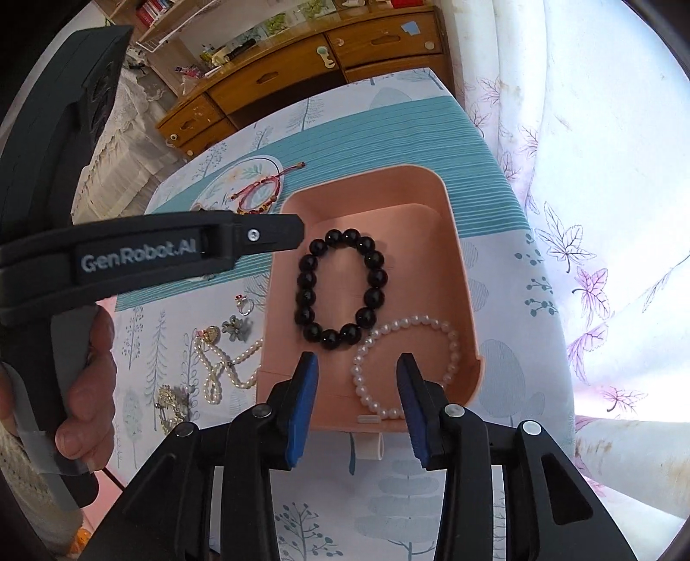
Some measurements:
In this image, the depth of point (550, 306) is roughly 0.15 m.
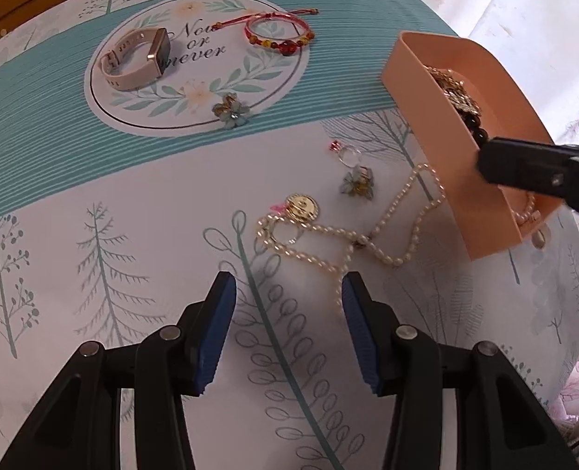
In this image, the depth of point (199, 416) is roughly 0.13 m.
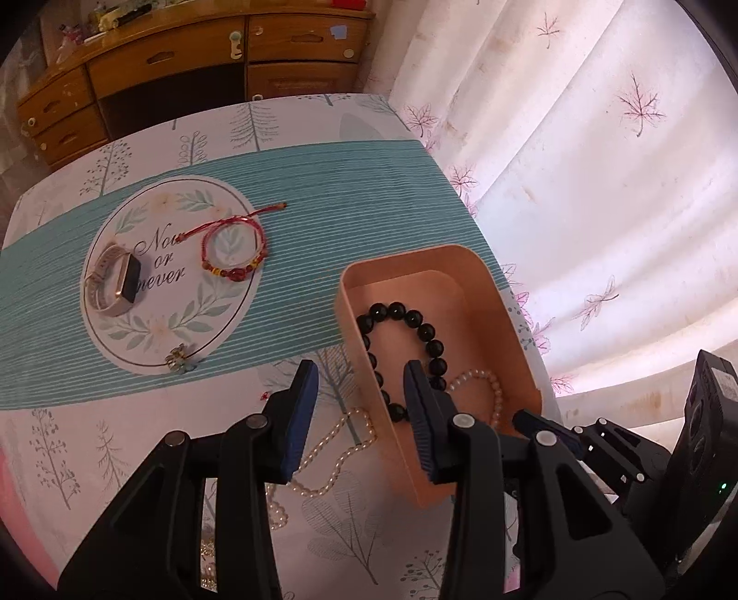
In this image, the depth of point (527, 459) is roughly 0.06 m.
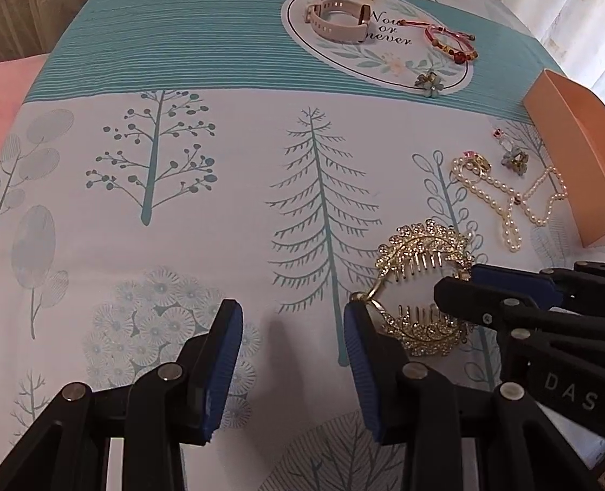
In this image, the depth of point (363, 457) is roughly 0.14 m.
